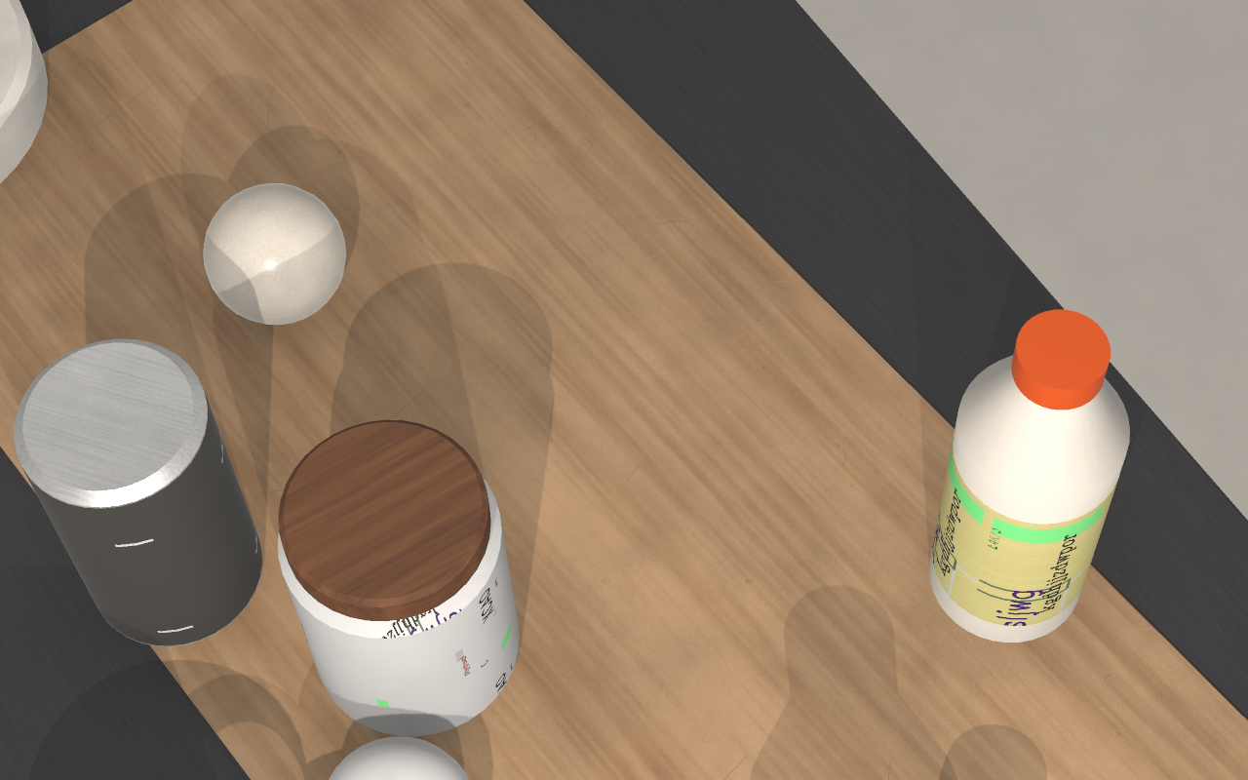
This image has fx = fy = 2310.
Operator: Say the depth of the spot at (206, 723).
Robot: 86 cm
Operator: Does the ball @ (274, 253) or the can @ (140, 489) sit farther from the camera?
Robot: the ball
Operator: please estimate depth for the jar @ (400, 576)
Robot: 76 cm
